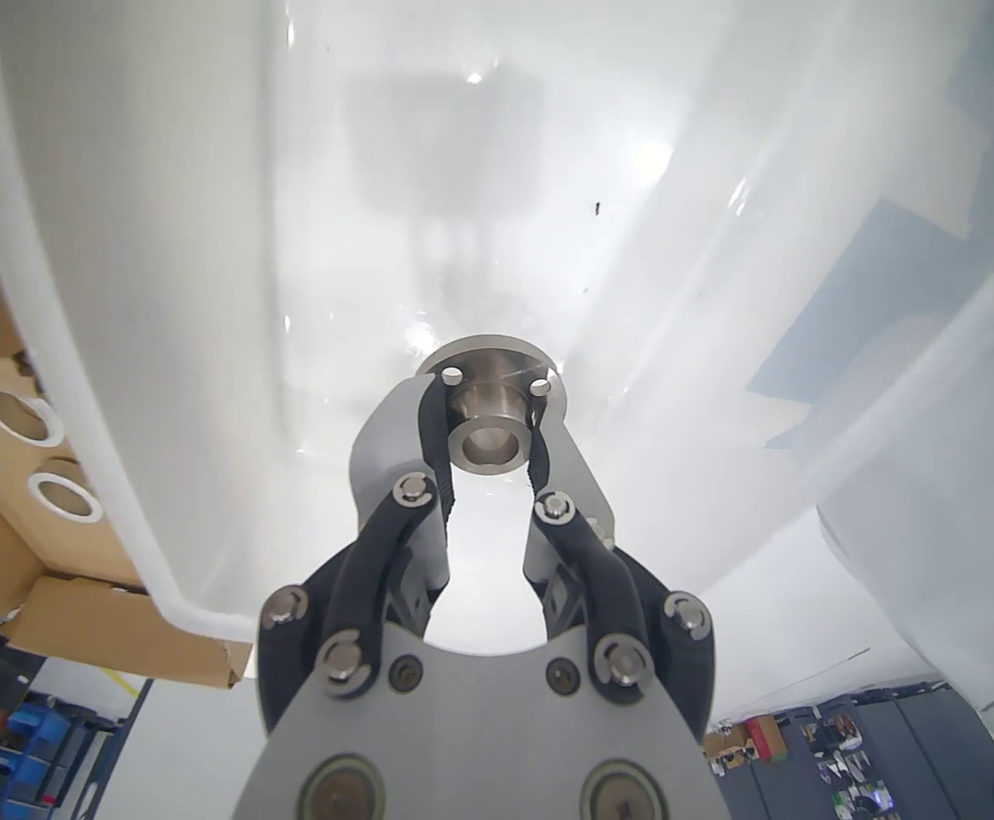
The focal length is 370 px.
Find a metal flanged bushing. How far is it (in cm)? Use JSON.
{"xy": [491, 397], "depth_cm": 13.2}
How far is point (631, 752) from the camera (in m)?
0.049
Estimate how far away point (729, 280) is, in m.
0.162
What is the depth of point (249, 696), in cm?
63.3
